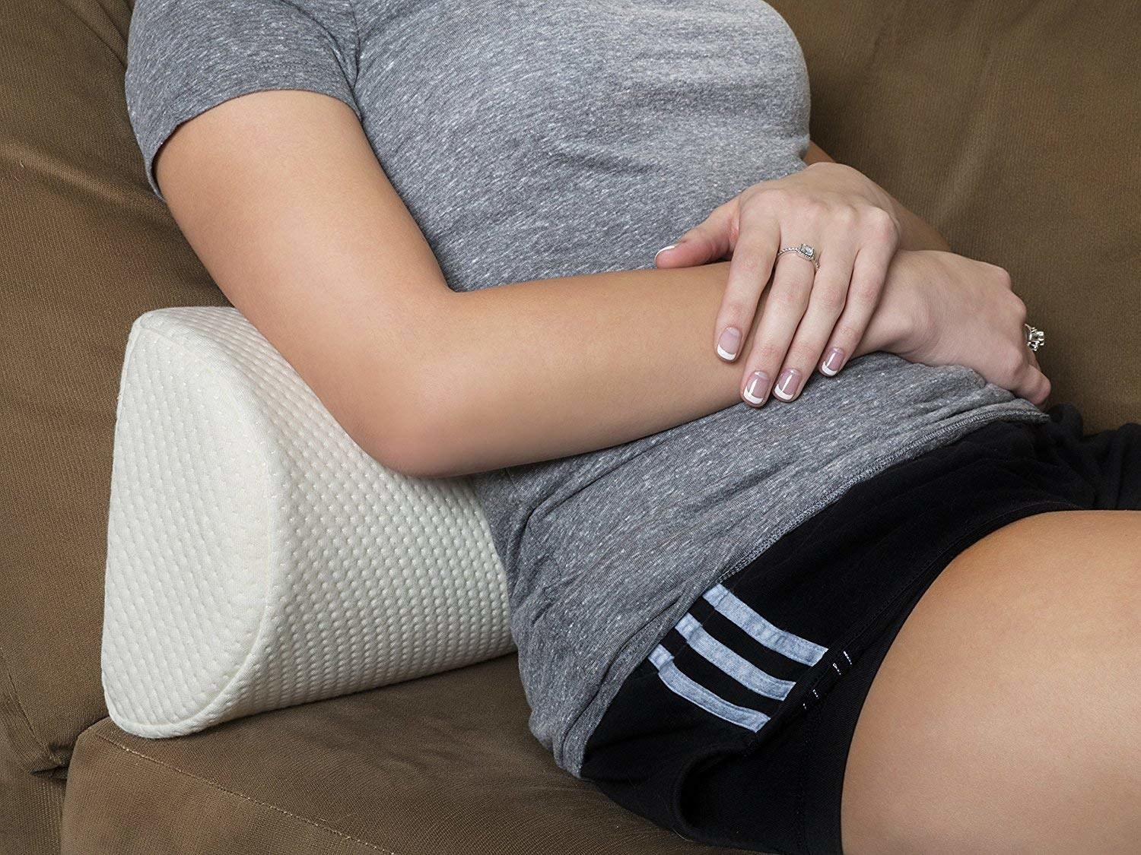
Q: Depth reading at the white lumbar pillow at (271,543)? Answer in inches. Round it.
A: 31
